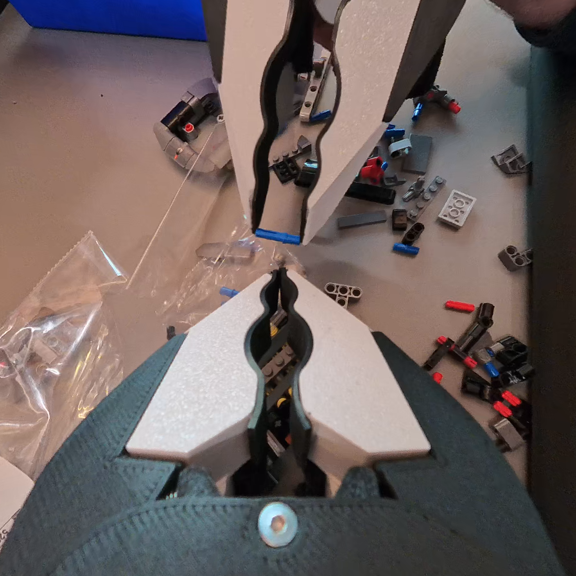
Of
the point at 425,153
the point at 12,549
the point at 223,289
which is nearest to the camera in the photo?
the point at 12,549

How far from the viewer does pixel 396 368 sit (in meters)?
0.082

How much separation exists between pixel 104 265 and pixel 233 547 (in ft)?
0.556

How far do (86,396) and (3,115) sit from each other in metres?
0.274

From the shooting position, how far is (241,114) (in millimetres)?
139

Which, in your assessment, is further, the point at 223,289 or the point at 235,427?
the point at 223,289

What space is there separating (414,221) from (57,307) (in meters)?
0.231

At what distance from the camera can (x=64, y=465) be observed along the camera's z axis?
2.29 inches

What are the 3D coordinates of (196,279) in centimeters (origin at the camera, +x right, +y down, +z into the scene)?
(-6.3, -0.4, 21.5)

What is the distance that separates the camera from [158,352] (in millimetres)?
86

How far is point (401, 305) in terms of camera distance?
199 mm

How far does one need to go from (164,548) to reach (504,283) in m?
0.222

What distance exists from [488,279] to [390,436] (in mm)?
175

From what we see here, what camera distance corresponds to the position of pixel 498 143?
23.8cm

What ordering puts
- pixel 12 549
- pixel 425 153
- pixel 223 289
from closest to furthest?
pixel 12 549 → pixel 223 289 → pixel 425 153

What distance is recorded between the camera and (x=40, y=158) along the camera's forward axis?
10.40 inches

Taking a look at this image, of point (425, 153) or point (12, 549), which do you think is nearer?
point (12, 549)

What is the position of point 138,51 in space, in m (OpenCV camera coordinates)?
(-0.140, -0.218, 0.303)

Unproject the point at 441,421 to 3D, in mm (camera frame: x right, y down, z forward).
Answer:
(34, 30, 68)

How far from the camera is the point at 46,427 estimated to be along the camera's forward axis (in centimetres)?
15.8

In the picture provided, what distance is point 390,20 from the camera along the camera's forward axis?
0.114 metres
